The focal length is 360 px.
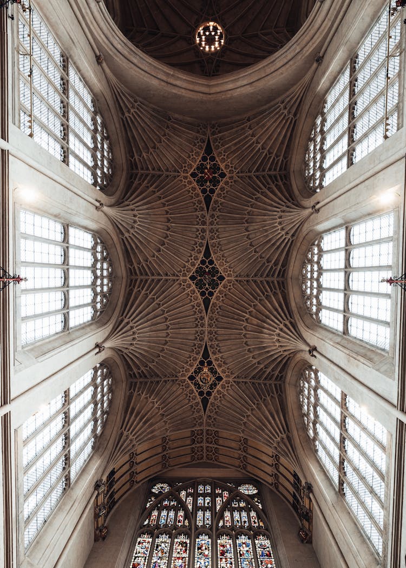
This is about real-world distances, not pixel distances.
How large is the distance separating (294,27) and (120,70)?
26.1 feet

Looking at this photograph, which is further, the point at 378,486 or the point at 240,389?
the point at 240,389

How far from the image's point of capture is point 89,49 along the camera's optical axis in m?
12.2

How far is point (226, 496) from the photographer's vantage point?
16.8 metres

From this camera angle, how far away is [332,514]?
466 inches

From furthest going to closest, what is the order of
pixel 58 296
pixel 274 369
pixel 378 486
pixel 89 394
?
pixel 274 369, pixel 89 394, pixel 58 296, pixel 378 486

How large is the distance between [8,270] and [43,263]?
9.87 feet

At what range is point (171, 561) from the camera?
45.5 feet

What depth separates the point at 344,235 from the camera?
12188 mm

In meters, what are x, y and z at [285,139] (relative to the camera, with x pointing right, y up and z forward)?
(3.49, 6.10, 15.41)

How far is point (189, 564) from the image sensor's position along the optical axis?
45.4 feet

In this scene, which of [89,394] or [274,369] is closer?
[89,394]

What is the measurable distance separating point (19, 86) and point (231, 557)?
16995mm

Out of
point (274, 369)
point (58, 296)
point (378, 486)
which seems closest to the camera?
point (378, 486)

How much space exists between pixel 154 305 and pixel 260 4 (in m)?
13.9

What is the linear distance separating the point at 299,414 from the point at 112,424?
834cm

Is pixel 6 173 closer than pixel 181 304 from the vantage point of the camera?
Yes

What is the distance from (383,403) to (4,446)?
8.63 meters

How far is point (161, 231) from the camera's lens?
54.4 ft

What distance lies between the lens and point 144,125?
1548 centimetres

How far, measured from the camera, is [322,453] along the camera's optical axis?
1395cm

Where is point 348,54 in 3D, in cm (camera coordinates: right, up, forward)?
(446, 703, 1115)

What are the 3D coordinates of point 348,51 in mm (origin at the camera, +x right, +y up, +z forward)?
(4405, 7046, 11047)
